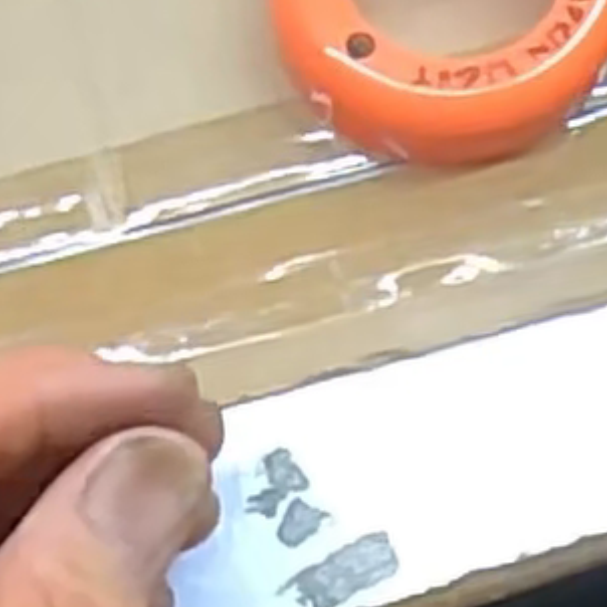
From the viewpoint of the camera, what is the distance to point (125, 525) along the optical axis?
0.202m

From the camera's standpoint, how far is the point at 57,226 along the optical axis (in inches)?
10.63

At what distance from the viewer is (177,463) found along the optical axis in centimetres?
20.5

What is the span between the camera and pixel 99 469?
203 millimetres

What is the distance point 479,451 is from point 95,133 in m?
0.097

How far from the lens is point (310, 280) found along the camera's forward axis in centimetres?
26.3

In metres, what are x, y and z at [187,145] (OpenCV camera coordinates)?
(-0.023, -0.031, 0.276)

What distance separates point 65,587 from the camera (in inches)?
7.58

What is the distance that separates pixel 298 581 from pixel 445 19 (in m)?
0.115

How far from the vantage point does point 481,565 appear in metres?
0.253

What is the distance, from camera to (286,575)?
252mm

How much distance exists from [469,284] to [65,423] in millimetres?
90

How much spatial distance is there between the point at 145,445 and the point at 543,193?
0.102 meters

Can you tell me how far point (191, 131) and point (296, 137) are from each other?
2.1 centimetres

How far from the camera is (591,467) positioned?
25.8 cm

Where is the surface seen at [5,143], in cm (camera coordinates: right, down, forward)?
(-5.9, -3.2, 27.8)

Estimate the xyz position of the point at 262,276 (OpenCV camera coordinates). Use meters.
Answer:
(-0.008, -0.005, 0.263)

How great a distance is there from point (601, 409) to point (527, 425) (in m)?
0.014
